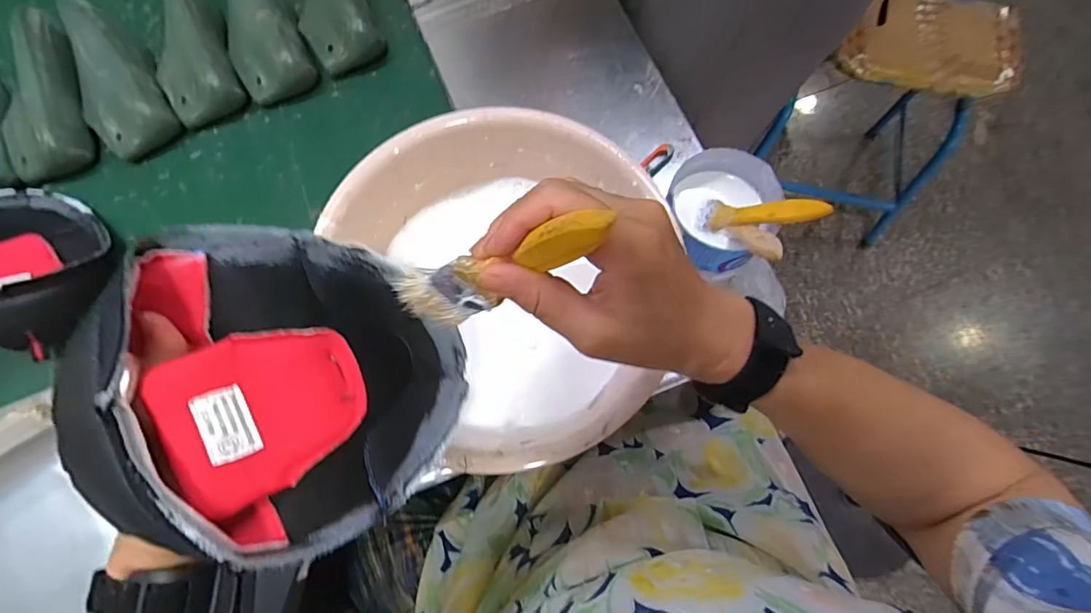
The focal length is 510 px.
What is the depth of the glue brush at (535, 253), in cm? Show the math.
Edges: (397, 298), (615, 218)
True size parallel to the image plane: about 11.4 cm
Size in pixels = sqrt((615 - 397)^2 + (298 - 218)^2) = 232 px
Depth = focal length * true size / size in pixels = 510 * 11.4 / 232 = 25.1 cm
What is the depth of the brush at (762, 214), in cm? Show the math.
Edges: (707, 216), (833, 211)
True size parallel to the image plane: about 11.3 cm
Size in pixels = sqrt((833 - 707)^2 + (216 - 211)^2) = 126 px
Depth = focal length * true size / size in pixels = 510 * 11.3 / 126 = 45.7 cm
